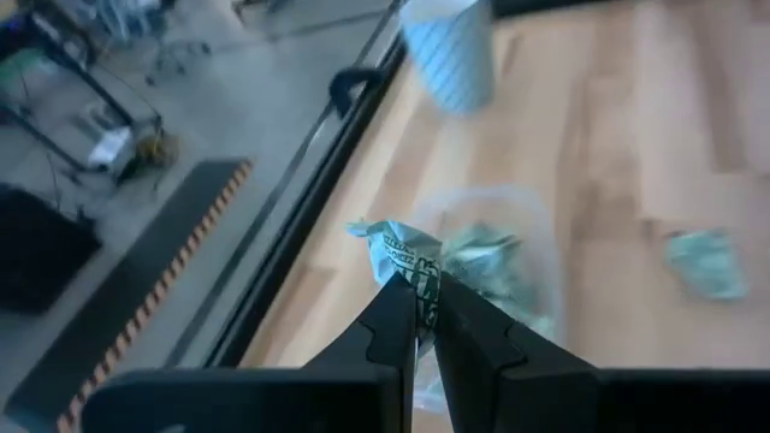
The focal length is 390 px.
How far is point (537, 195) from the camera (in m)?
0.309
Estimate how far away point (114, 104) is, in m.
2.726
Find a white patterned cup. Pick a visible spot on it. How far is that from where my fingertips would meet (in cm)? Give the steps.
Where the fingertips would meet: at (424, 288), depth: about 11.0 cm
White patterned cup: at (445, 24), depth: about 33.2 cm
Ahead = object depth - fingertip depth = 33.2 - 11.0 = 22.2 cm
Right of the fingertips: about 3.9 cm
Down from the fingertips: about -18.7 cm
Distance = sqrt(ahead^2 + right^2 + down^2) = sqrt(22.2^2 + 3.9^2 + (-18.7)^2) = 29.3 cm
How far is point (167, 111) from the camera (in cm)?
304.3
